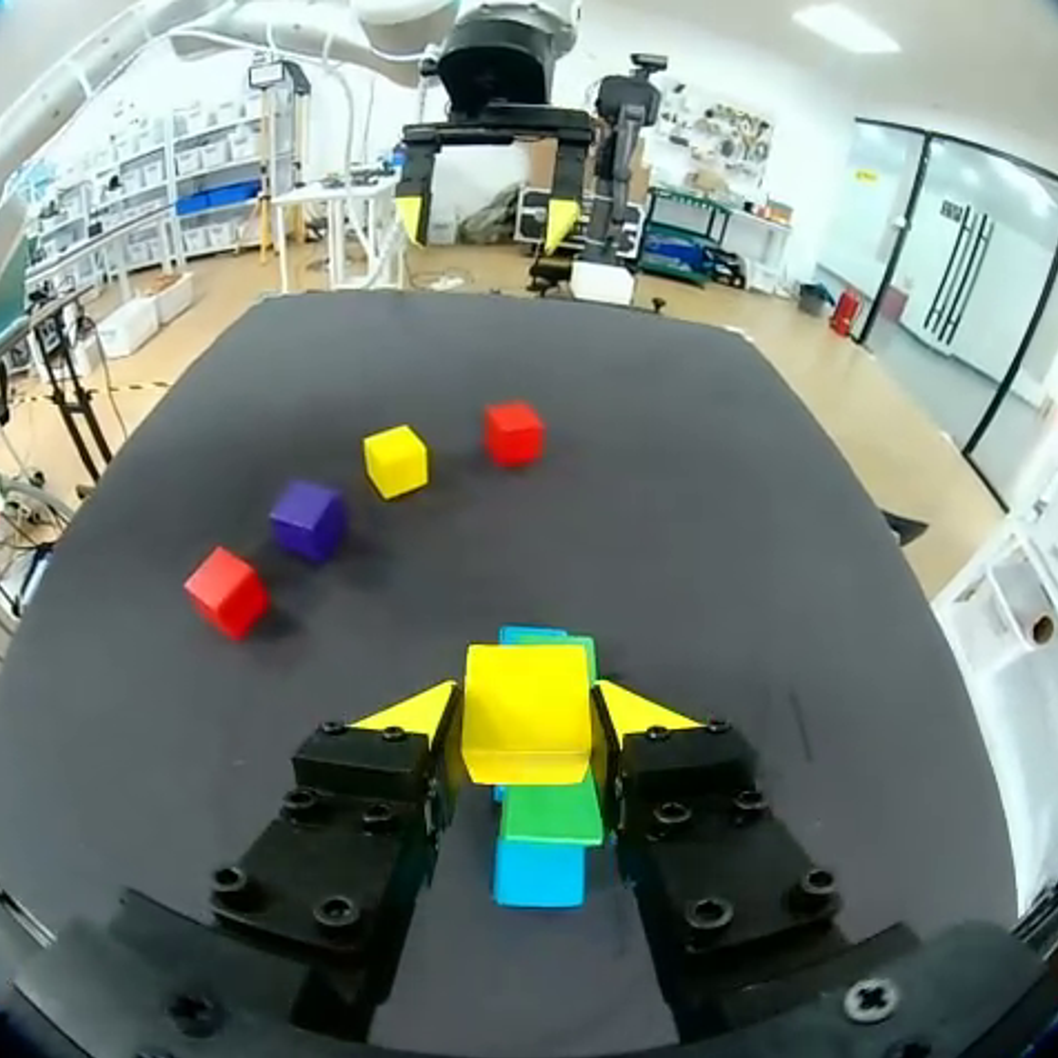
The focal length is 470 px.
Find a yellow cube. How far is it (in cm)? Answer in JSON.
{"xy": [398, 461], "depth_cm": 27.2}
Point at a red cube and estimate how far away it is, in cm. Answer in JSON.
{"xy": [225, 587], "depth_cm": 18.8}
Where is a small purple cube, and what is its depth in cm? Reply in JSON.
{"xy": [310, 516], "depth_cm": 22.8}
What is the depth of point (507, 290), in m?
2.739
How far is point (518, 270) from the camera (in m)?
3.065
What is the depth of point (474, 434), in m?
0.342
